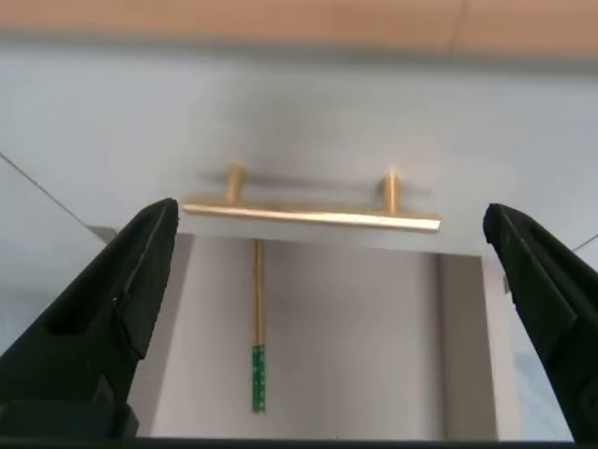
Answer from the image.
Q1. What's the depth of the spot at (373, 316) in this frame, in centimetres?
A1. 49.5 centimetres

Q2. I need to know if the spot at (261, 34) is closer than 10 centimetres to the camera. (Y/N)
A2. N

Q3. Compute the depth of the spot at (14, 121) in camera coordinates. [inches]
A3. 8.4 inches

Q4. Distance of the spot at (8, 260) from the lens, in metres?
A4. 0.434 metres

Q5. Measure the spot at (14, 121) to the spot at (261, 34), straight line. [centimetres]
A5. 14.7 centimetres

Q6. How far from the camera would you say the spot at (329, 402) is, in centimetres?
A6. 45.6 centimetres

